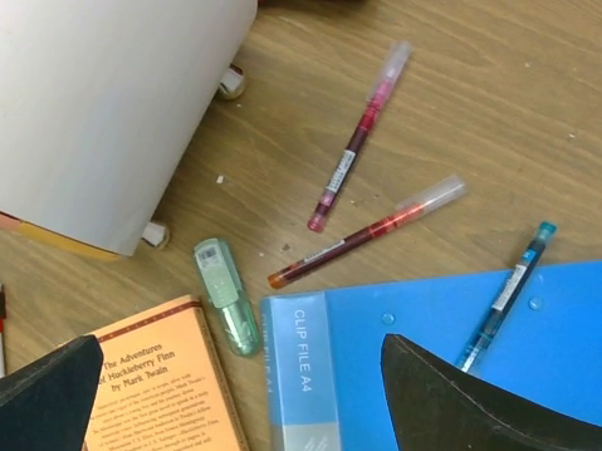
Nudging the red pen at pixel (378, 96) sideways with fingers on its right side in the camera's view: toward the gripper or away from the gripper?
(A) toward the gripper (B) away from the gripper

(A)

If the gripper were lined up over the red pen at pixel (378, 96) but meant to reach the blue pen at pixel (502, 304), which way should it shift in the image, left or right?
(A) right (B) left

(A)

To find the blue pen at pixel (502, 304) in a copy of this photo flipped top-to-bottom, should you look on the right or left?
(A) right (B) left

(A)

